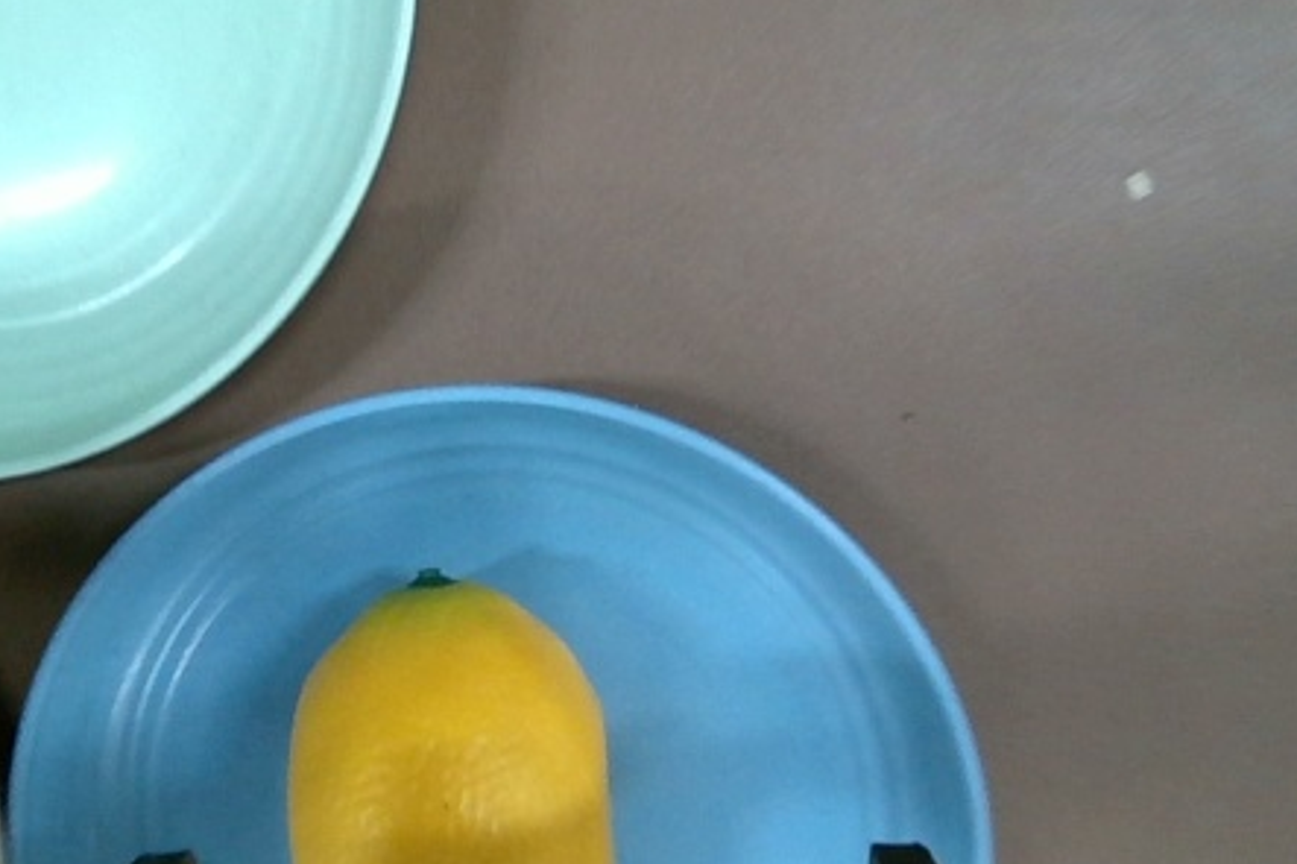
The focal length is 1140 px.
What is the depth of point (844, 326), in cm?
23.1
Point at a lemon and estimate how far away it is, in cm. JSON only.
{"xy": [449, 771], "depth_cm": 18.5}
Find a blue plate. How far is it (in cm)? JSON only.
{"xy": [789, 730], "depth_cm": 23.1}
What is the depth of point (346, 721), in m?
0.19
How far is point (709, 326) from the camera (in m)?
0.23
